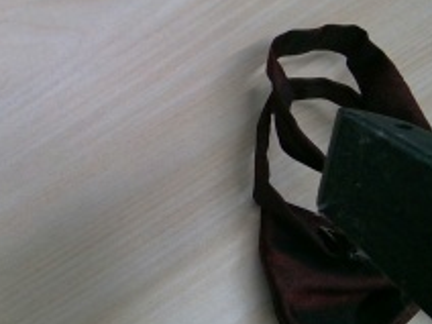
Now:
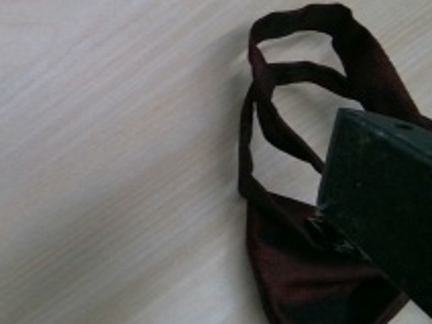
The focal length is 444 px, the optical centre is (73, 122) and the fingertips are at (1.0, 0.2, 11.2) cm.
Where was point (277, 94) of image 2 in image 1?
[294, 107]
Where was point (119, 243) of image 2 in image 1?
[135, 243]
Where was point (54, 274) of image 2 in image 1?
[70, 270]
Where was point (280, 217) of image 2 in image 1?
[295, 225]
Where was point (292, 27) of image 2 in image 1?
[309, 45]
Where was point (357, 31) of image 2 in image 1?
[372, 52]
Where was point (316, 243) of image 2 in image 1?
[330, 251]
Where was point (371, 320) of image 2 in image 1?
out of view
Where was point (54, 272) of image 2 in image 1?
[70, 268]
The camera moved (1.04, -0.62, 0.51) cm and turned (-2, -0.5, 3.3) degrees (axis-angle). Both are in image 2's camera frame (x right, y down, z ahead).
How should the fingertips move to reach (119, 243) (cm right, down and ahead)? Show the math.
Match in image 1: (135, 243)
Lens distortion: small
Without the rotation = (135, 243) rotated by (2, 0.5, -3.3) degrees = (145, 223)
Parallax in x = 145 − 119 = 26 px
Pixels from centre = 145 − 73 = 72 px
Depth = (focal length × move right − pixels from centre × move ahead) ÷ parallax = (444 × 1.04 − 72 × 0.51) ÷ 26 = (461.76 − 36.72) ÷ 26 = 425.04 ÷ 26 = 16.3 cm
Right of the camera = (x − centre x) × depth ÷ focal length = (119 − 73) × 16.3 ÷ 444 = 1.7 cm
Down from the camera = (y − centre y) × depth ÷ focal length = (243 − 122) × 16.3 ÷ 444 = 4.4 cm
Offset = (right, down, depth) − fingertips = (1.7, 4.4, 16.3) − (1.0, 0.2, 11.2) = (0.7, 4.2, 5.1) cm
Between the fingers? no
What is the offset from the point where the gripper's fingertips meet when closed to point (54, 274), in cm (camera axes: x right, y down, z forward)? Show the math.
Match in image 1: (70, 270)
Lens distortion: small
Without the rotation = (70, 270) rotated by (2, 0.5, -3.3) degrees = (82, 253)
Parallax in x = 82 − 54 = 28 px
Pixels from centre = 82 − 73 = 9 px
Depth = (focal length × move right − pixels from centre × move ahead) ÷ parallax = (444 × 1.04 − 9 × 0.51) ÷ 28 = (461.76 − 4.59) ÷ 28 = 457.17 ÷ 28 = 16.3 cm
Right of the camera = (x − centre x) × depth ÷ focal length = (54 − 73) × 16.3 ÷ 444 = -0.7 cm
Down from the camera = (y − centre y) × depth ÷ focal length = (274 − 122) × 16.3 ÷ 444 = 5.6 cm
Offset = (right, down, depth) − fingertips = (-0.7, 5.6, 16.3) − (1.0, 0.2, 11.2) = (-1.7, 5.4, 5.1) cm
Between the fingers? no
